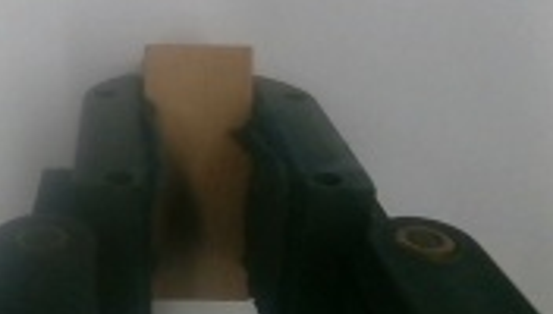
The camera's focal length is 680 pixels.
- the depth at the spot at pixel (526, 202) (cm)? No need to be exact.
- 13 cm
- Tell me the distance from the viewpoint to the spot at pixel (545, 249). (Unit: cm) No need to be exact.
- 13 cm
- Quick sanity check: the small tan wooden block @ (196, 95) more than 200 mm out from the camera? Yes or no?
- no
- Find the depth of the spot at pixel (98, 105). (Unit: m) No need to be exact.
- 0.09 m
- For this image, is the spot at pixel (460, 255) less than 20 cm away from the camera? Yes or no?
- yes
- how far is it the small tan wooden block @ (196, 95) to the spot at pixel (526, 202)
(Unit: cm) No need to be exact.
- 7 cm
